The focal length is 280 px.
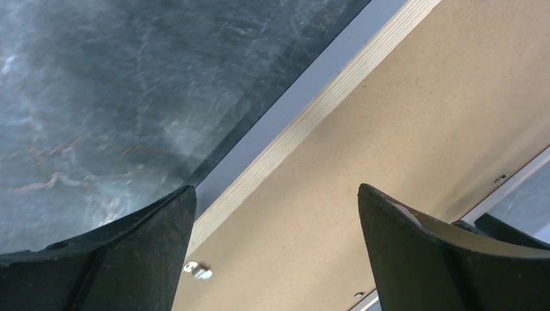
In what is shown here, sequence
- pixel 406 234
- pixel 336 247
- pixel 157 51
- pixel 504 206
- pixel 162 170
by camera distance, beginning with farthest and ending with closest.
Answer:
pixel 504 206 > pixel 336 247 > pixel 162 170 > pixel 157 51 > pixel 406 234

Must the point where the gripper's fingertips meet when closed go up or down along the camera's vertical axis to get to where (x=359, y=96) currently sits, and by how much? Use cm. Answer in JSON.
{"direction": "up", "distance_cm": 5.0}

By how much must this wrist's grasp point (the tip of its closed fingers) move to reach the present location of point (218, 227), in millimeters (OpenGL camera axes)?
(-34, -23, -18)

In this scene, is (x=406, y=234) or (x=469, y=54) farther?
(x=469, y=54)

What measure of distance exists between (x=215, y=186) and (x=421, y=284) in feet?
0.34

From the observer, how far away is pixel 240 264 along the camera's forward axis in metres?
0.20

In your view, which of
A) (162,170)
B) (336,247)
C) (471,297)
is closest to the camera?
(471,297)

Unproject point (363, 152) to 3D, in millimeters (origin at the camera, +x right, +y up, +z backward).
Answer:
(52, 2, -174)

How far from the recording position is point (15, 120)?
0.11 m

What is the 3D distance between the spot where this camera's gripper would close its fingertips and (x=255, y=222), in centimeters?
3.7

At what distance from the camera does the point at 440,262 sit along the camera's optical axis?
0.239ft

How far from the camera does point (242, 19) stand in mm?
119

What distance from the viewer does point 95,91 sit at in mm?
112

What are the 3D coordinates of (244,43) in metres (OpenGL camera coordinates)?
(-0.016, 0.051, -0.125)

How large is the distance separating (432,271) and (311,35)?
0.11 metres

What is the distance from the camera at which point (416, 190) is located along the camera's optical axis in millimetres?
236

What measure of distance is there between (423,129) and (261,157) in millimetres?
115

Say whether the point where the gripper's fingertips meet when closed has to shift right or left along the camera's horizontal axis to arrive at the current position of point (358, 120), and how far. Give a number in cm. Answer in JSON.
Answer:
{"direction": "right", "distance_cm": 4.6}

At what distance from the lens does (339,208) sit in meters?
0.20

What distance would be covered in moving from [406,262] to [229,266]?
0.14 meters

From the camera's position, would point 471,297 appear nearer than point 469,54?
Yes

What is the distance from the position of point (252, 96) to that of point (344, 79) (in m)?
0.05

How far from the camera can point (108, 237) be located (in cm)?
8.1

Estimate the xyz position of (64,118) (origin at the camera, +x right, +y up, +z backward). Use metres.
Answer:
(-0.087, 0.016, -0.113)

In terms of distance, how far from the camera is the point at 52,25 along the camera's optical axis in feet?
0.31

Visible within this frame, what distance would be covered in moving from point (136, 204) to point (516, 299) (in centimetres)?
15.8
